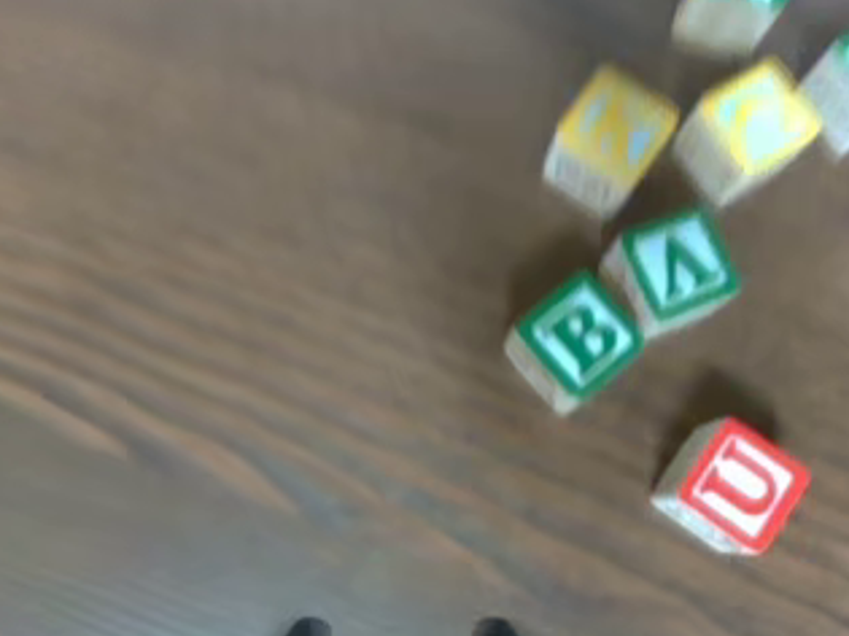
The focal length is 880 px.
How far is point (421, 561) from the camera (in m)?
0.29
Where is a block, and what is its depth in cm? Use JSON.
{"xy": [729, 489], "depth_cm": 25.9}
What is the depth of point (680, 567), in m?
0.28
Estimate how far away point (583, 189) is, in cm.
29.7
